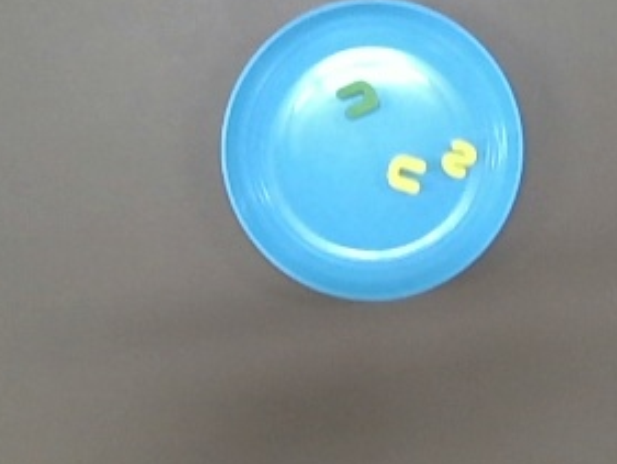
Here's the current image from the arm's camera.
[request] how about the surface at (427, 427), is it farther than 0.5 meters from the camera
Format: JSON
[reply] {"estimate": true}
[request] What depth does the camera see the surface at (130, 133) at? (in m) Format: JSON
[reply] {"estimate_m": 0.584}
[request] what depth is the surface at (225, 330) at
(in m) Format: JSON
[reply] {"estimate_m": 0.600}
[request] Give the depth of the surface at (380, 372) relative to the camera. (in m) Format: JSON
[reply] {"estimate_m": 0.599}
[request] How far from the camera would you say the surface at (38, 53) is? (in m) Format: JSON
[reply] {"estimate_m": 0.579}
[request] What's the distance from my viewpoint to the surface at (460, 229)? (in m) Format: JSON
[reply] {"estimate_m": 0.568}
